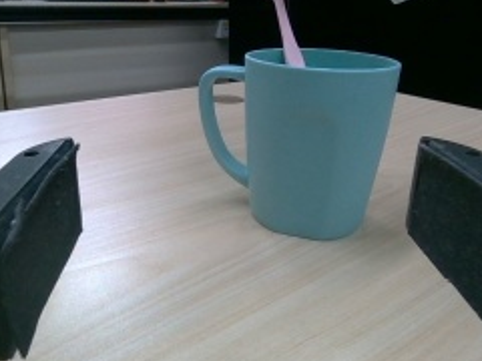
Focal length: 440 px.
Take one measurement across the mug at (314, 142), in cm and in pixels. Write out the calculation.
Real span ≈ 11.0 cm
Opposite edges: (203, 127), (380, 152)
Span in the image = √((380 - 203)² + (152 - 127)²) = 179 px
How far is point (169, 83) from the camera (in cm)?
184.0
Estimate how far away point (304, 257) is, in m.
0.24
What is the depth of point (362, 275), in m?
0.22
